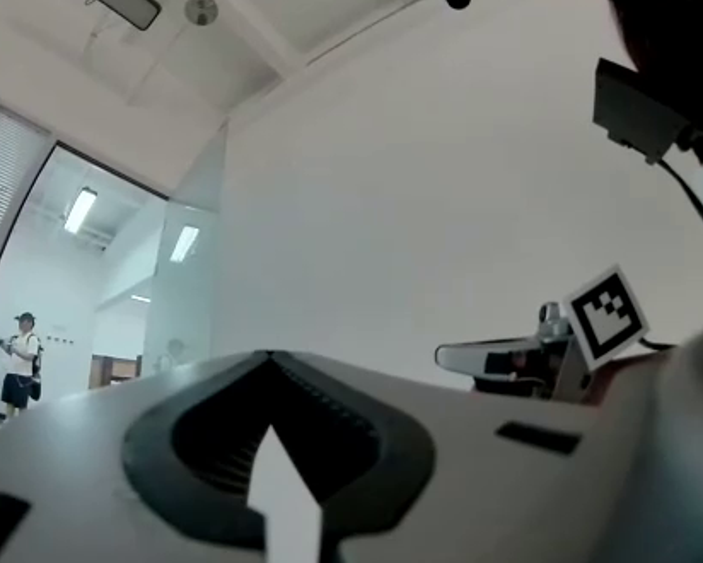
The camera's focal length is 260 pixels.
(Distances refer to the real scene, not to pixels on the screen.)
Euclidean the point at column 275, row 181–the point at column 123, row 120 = 128 cm
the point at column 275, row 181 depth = 157 cm
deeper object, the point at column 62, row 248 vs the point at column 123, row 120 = The point at column 62, row 248
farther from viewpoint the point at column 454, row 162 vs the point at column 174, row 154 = The point at column 174, row 154
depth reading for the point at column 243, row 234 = 158 cm
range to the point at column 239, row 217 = 163 cm
